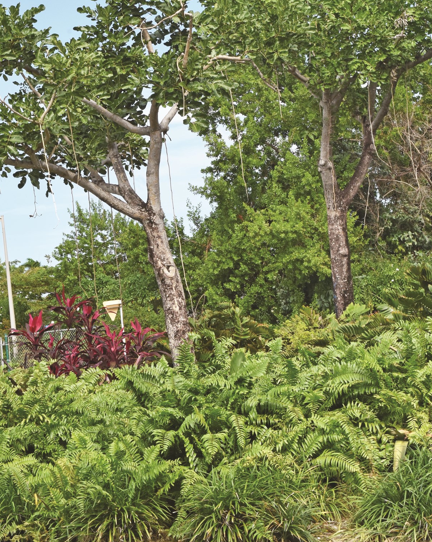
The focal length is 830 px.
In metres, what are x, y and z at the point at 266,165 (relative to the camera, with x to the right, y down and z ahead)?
(2.12, -4.41, 35.01)

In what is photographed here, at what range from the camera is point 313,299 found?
31.9 metres

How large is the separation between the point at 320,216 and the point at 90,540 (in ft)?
80.6

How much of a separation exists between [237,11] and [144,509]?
35.7 ft

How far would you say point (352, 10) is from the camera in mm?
22087

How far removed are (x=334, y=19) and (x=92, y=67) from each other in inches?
382

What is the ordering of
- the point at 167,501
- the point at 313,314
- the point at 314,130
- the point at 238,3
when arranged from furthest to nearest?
the point at 314,130 > the point at 238,3 > the point at 313,314 > the point at 167,501

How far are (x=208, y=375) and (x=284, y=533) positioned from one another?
1.86 m

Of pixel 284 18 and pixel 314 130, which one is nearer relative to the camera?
pixel 284 18

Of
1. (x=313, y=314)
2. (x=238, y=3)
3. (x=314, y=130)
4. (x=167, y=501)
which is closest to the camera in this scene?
(x=167, y=501)

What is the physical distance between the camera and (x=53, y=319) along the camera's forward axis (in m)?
15.8

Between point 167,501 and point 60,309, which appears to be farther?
point 60,309

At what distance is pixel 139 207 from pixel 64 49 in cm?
315

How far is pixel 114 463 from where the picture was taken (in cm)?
663

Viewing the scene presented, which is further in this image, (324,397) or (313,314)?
(313,314)

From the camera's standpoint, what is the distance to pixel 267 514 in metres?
6.28

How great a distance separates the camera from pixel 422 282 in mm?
10981

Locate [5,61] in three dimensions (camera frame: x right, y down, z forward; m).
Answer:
(-3.71, -3.68, 14.71)

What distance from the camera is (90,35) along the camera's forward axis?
15.7 m

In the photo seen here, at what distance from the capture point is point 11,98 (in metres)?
16.0

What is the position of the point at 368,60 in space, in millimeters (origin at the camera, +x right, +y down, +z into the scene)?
(3980, -5471, 21825)

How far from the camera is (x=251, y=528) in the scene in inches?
242

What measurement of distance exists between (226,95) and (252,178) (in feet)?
57.5
